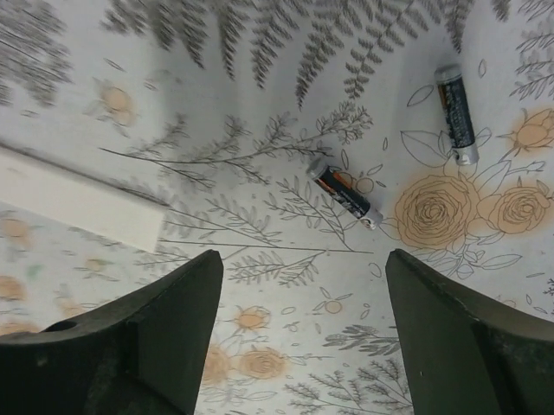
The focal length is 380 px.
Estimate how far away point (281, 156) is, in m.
0.170
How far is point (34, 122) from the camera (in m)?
0.165
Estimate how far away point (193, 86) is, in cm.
15.7
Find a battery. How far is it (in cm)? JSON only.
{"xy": [448, 75], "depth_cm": 14.5}
